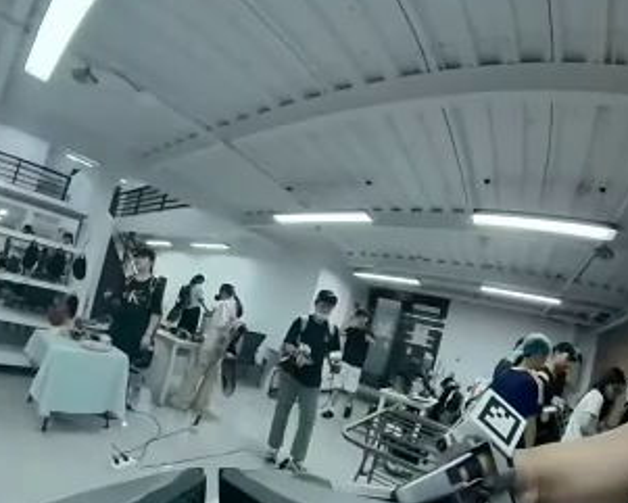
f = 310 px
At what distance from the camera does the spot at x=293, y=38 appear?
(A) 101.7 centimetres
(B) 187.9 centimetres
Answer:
B
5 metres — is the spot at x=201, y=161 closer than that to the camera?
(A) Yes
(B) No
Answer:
A
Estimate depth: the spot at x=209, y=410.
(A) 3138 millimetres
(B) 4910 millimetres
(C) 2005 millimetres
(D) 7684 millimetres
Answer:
A
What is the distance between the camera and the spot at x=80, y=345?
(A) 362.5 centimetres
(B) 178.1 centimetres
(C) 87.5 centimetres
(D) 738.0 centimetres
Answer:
B
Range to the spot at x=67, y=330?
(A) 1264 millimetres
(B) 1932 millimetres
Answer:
B
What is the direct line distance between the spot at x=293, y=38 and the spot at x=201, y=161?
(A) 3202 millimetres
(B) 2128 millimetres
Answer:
B
